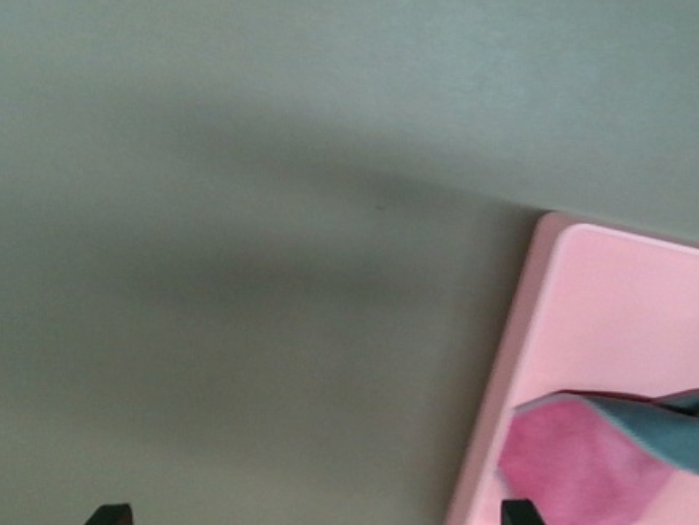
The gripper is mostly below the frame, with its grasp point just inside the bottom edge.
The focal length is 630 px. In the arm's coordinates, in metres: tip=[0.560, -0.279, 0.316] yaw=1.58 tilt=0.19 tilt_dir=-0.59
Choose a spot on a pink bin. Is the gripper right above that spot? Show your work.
Pink bin: at (620, 313)
Spot straight below the gripper: (388, 249)
Error right in the picture ≈ 0.176 m
Error up in the picture ≈ -0.048 m
Picture right, in the arm's axes = (cos(yaw), sin(yaw)) = (cos(1.58), sin(1.58)) = (-0.009, 1.000)
Picture up, in the arm's axes = (-sin(yaw), cos(yaw)) = (-1.000, -0.009)
Move = error right * picture right + error up * picture up = 0.176 * (-0.009, 1.000) + (-0.048) * (-1.000, -0.009) = (0.046, 0.176) m
New position = tip + move = (0.560, -0.279) + (0.046, 0.176) = (0.606, -0.103) m
Length of the move = sqrt(0.046^2 + 0.176^2) = 0.182 m
Lined up (within 0.02 m)? 0.182 >= 0.02, so no
